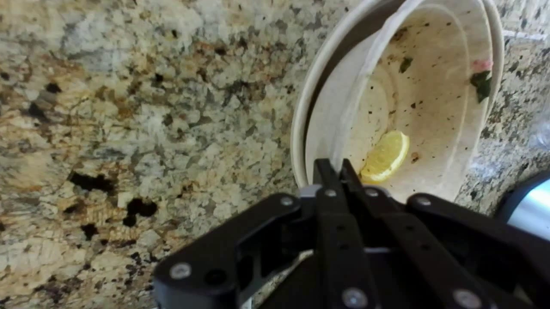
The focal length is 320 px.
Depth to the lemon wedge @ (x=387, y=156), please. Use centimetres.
27.2 centimetres
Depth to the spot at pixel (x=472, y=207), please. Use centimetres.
48.0 centimetres
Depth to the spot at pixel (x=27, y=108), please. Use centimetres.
19.0 centimetres
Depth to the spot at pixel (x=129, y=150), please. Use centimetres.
22.6 centimetres
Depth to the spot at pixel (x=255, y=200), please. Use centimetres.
29.5 centimetres
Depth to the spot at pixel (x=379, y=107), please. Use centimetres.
27.7 centimetres
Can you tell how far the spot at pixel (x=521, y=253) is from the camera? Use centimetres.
9.4 centimetres
